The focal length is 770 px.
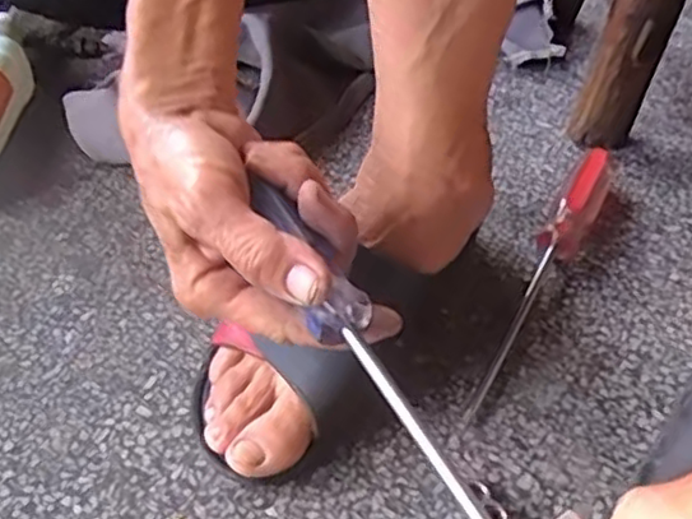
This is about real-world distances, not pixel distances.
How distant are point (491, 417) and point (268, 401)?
0.399ft

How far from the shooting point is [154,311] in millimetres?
460

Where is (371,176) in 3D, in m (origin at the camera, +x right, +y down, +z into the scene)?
(0.012, -0.042, 0.400)

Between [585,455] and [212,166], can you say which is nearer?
[212,166]

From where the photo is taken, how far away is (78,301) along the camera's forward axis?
0.464 meters

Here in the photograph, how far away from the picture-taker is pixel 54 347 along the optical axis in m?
0.438

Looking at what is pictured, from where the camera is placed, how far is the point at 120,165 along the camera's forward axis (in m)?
0.562

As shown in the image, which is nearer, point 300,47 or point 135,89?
point 135,89

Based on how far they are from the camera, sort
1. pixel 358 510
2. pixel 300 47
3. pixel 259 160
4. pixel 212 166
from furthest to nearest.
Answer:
pixel 300 47
pixel 358 510
pixel 259 160
pixel 212 166

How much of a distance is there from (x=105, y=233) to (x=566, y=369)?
30.3cm

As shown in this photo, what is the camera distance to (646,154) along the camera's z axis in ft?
1.916

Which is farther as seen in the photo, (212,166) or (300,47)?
(300,47)

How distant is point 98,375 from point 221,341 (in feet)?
0.273

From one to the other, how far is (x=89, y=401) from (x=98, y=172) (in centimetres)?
20.7

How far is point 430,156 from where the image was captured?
1.195ft

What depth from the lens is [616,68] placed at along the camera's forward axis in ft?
1.803

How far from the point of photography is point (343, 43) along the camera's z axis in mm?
667

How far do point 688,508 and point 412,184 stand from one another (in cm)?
19.1

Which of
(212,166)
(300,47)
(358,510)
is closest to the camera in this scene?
(212,166)

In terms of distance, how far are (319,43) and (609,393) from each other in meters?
0.379

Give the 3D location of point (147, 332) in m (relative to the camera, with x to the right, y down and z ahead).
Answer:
(-0.118, 0.043, 0.447)

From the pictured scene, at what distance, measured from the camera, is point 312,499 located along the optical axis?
0.373 meters

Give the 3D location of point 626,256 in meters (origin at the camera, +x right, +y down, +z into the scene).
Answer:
(0.176, -0.001, 0.505)
